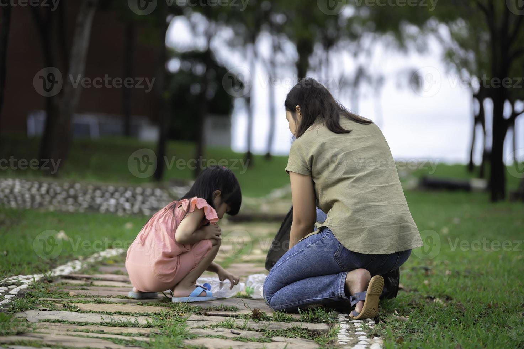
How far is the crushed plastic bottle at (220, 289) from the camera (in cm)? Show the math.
Edges: (197, 280), (244, 289)
Physical size ~ 34.4 cm
Apparent size = sqrt((244 - 197)**2 + (289 - 280)**2) = 48 px
Focal length ~ 1010 px
Distance from the camera = focal length * physical size / apparent size = 1010 * 34.4 / 48 = 723.8 cm
